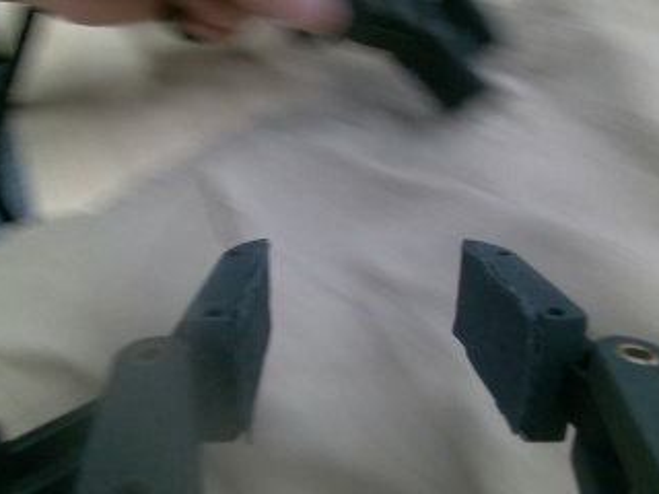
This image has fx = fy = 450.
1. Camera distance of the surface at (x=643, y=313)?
I'd estimate 15.1 centimeters.
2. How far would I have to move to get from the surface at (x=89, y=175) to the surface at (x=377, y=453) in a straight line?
About 17.7 centimeters apart.
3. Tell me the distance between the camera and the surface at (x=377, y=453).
Close to 13.9 centimeters.
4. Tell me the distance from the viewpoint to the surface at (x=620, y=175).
Roughly 17.9 centimeters.
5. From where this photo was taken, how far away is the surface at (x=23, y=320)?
It's 17.4 centimeters away.
